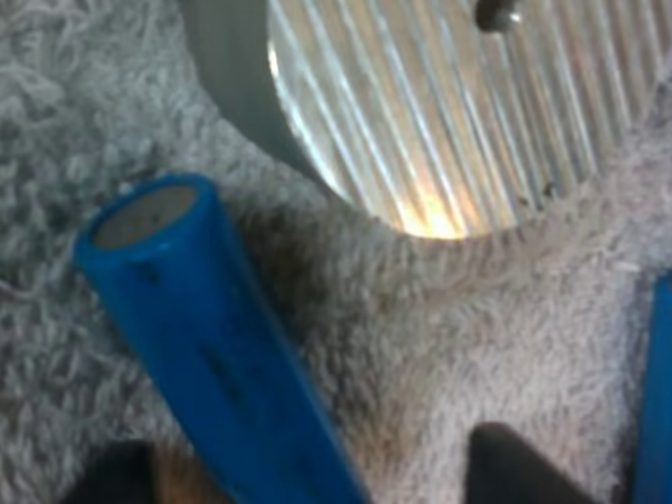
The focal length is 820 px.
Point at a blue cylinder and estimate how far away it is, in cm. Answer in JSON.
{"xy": [160, 255], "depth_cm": 8.8}
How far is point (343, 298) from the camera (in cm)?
12.1
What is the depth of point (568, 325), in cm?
14.2
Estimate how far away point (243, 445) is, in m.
0.102
